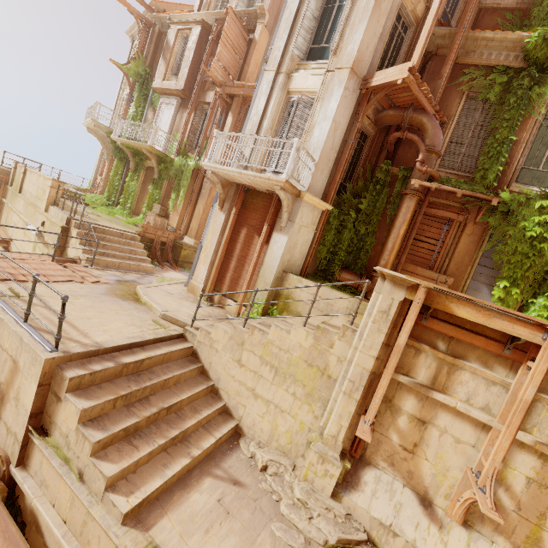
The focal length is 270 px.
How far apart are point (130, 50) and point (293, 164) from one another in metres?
23.4

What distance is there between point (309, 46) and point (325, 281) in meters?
8.10

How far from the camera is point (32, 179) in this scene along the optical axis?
14359mm

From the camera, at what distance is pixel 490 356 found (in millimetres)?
4559

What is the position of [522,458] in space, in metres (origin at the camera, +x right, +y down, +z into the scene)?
(3.89, 2.88, 4.28)

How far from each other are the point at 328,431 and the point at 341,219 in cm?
650

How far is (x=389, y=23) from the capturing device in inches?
338

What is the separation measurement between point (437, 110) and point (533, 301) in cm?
660

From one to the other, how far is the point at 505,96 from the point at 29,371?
560 inches

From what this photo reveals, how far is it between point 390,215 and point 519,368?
603cm

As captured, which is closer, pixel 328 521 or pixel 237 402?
pixel 328 521

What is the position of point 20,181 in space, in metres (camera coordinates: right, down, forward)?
(-14.05, -5.11, 15.21)

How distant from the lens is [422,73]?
10266 mm

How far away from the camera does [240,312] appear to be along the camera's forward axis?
9172 millimetres

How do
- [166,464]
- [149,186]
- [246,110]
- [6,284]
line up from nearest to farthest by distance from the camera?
[166,464] → [6,284] → [246,110] → [149,186]

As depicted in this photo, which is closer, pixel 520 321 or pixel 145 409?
pixel 520 321

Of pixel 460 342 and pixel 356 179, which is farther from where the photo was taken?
pixel 356 179

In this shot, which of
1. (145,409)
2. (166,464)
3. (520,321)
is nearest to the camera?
(520,321)

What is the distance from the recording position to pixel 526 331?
404 centimetres

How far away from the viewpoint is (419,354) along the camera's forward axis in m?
4.96

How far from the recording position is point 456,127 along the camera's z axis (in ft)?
30.8

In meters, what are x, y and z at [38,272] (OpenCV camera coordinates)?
(-6.48, -0.04, 7.56)

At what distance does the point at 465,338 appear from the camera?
4656 millimetres
